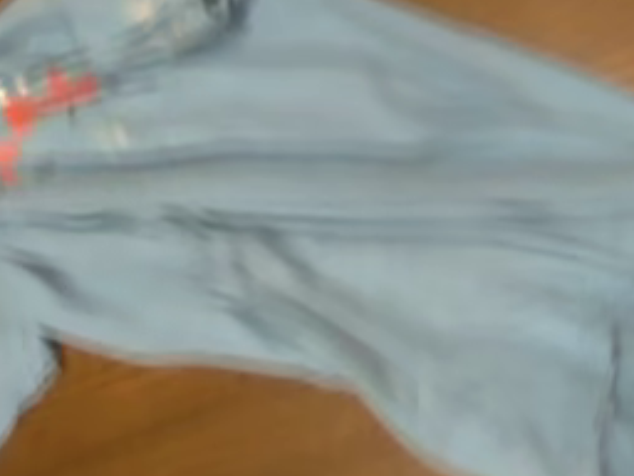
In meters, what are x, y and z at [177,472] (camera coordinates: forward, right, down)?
(0.471, -0.079, 0.131)

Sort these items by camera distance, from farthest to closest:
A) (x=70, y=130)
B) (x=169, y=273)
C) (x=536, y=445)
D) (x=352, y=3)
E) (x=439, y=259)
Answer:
(x=70, y=130) → (x=169, y=273) → (x=352, y=3) → (x=439, y=259) → (x=536, y=445)

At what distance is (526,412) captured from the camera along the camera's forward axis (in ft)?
1.30

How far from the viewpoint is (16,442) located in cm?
51.5

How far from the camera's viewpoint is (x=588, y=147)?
39.7 cm

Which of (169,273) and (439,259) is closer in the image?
(439,259)

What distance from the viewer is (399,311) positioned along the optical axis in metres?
0.43

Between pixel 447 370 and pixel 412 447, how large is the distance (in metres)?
0.04

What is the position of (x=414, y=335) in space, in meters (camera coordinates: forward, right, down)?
(0.423, 0.051, 0.050)

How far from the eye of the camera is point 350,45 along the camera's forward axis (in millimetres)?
451

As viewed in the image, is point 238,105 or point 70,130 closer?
point 238,105

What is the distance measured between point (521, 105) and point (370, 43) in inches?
3.67

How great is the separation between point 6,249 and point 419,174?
0.919 feet

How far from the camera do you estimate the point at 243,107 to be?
473 millimetres

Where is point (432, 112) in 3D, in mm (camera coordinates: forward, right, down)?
(430, 62, -68)

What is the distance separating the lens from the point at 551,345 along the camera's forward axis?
1.299ft

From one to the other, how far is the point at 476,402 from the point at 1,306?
310mm

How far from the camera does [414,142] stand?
1.417 feet

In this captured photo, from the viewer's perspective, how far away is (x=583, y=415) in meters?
0.39

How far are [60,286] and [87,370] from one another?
0.183ft

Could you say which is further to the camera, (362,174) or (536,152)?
(362,174)

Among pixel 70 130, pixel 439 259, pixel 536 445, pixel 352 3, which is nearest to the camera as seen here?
pixel 536 445

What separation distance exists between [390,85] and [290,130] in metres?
0.06
